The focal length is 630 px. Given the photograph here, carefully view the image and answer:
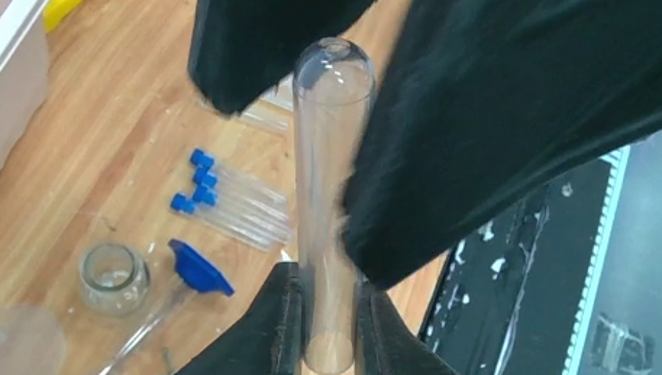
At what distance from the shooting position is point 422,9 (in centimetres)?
6.3

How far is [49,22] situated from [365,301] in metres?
0.47

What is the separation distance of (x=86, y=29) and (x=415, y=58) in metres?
0.52

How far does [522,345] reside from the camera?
1.642 ft

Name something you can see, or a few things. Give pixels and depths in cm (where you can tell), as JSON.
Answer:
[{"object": "clear tube", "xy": [329, 188]}, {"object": "blue-capped tubes", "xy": [209, 181], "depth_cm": 48.6}, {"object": "pink bin", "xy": [21, 13], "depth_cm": 35.0}]

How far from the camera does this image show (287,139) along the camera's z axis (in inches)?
20.68

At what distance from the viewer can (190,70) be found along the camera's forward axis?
107 millimetres

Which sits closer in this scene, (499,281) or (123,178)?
(123,178)

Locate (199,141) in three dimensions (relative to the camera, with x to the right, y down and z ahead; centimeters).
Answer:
(-10.6, -3.7, 50.6)

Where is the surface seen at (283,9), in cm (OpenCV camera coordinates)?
(-0.8, -3.0, 10.5)

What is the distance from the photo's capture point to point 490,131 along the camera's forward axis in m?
0.07

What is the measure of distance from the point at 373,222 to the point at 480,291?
18.29 inches

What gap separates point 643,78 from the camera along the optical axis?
0.08 m

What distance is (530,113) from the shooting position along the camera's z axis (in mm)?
72

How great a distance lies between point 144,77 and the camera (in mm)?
515

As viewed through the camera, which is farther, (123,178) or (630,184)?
(630,184)

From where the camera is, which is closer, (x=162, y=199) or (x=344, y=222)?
(x=344, y=222)

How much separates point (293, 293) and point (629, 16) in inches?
3.08
